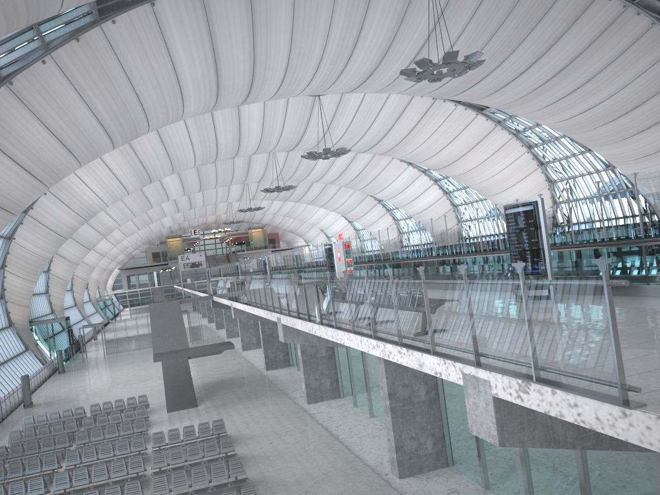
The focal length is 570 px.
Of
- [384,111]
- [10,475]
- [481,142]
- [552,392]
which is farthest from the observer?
[481,142]

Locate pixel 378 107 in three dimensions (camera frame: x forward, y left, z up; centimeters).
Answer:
(4859, -408, 1186)

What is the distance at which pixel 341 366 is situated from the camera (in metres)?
25.3

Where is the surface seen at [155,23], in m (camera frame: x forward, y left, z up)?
(25.09, 7.65, 9.83)

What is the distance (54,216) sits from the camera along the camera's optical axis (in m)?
43.5

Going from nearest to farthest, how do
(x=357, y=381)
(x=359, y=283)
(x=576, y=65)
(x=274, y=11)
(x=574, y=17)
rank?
(x=359, y=283)
(x=357, y=381)
(x=274, y=11)
(x=574, y=17)
(x=576, y=65)

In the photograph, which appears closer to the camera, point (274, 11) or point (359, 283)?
point (359, 283)

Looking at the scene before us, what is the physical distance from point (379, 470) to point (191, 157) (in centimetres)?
3687

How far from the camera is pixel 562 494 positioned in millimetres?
11703

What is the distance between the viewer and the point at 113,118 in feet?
93.4

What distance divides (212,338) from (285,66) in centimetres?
3210

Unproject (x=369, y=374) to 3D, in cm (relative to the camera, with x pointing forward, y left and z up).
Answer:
(2199, -153, -487)

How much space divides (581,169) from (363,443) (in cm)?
4085

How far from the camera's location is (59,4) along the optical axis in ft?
51.4

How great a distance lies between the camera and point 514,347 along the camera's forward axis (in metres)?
5.22

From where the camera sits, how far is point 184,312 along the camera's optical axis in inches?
2073

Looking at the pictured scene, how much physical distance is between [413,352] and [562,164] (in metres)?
49.9

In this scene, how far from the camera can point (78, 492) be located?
16811 mm

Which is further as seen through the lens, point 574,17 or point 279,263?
point 279,263

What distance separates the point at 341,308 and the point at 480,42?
2748cm

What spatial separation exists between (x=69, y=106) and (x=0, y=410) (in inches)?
661

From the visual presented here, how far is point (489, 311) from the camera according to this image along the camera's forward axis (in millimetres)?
5544

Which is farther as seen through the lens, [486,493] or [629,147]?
[629,147]
